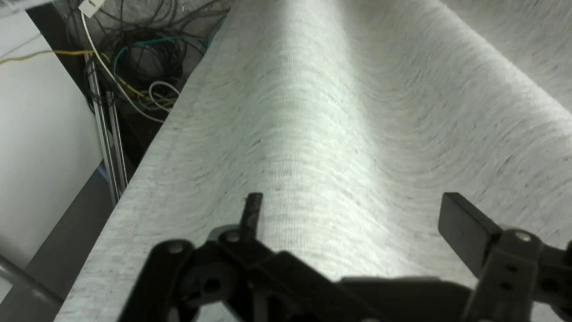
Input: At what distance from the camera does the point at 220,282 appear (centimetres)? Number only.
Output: 11.5
